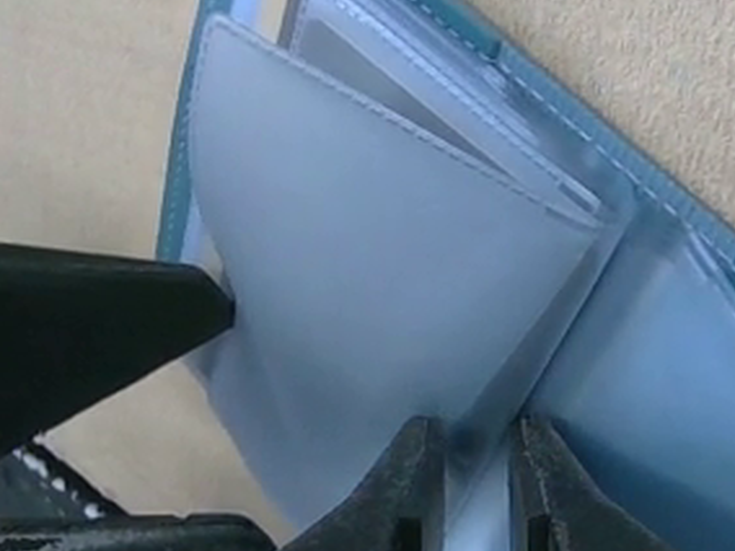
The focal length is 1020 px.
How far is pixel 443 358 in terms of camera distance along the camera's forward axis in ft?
0.504

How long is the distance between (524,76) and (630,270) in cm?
2.9

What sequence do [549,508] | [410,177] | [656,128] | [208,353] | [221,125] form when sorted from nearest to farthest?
[549,508]
[656,128]
[410,177]
[221,125]
[208,353]

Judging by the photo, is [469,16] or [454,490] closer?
[469,16]

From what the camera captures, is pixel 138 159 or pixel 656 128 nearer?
pixel 656 128

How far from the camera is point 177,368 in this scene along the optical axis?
0.231 meters

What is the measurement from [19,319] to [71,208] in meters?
0.084

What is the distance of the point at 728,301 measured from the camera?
11.7cm

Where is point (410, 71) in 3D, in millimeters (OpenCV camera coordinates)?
(6, -29, 147)

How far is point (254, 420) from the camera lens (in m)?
0.196

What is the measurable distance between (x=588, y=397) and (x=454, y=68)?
0.049 meters

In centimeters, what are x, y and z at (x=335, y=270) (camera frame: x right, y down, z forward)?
(-0.5, -0.1, 16.4)

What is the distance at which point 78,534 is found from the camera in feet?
0.412

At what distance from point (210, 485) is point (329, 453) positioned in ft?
0.200

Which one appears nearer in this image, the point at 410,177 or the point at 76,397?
the point at 410,177

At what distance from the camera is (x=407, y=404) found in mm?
163

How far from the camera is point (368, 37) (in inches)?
5.96

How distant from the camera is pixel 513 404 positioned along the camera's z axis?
149mm

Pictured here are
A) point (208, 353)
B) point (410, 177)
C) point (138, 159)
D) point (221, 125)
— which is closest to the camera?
point (410, 177)

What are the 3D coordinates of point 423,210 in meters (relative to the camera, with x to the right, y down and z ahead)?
(0.008, -0.009, 0.148)

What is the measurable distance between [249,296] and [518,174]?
0.063 m

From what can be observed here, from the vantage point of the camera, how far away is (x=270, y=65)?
0.165 meters
